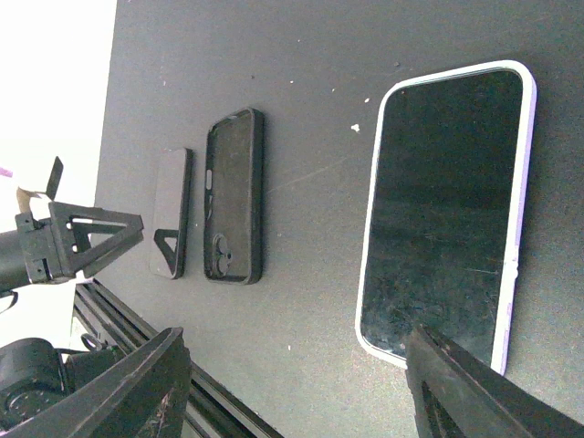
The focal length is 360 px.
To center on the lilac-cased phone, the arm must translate right.
